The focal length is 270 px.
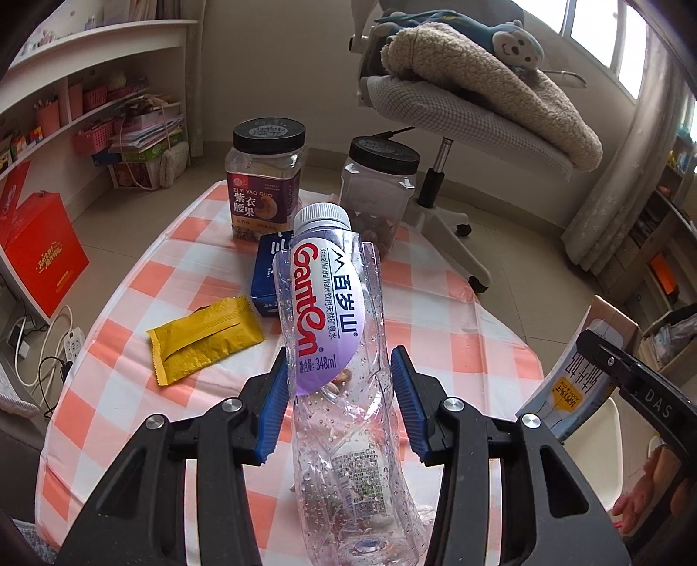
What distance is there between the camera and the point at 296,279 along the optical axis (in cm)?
10.7

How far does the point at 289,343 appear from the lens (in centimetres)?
10.4

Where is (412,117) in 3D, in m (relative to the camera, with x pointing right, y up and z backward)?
(0.106, 0.260, -0.340)

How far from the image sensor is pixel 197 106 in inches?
34.02

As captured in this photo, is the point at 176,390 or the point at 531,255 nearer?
the point at 176,390

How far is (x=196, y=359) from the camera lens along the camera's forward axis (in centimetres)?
24.8

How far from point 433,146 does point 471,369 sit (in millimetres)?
1078

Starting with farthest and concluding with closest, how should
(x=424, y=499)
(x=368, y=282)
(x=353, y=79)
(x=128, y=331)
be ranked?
1. (x=353, y=79)
2. (x=128, y=331)
3. (x=424, y=499)
4. (x=368, y=282)

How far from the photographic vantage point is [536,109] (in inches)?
11.72

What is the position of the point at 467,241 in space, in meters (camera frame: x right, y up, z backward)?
(0.489, 0.185, -0.968)

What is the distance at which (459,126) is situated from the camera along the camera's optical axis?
0.329 m

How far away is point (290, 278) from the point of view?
0.111 meters

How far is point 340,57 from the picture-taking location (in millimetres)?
787

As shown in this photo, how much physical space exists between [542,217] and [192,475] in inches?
66.51

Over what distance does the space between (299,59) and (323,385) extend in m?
1.218

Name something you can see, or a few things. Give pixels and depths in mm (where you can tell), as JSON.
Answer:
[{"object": "yellow wrapper", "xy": [204, 335], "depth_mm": 257}, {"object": "blue box", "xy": [266, 270]}, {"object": "crumpled clear Ganten water bottle", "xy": [335, 339]}, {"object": "checked table", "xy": [435, 313], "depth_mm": 348}]

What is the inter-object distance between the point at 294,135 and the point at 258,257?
15.5cm

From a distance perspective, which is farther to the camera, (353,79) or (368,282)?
(353,79)
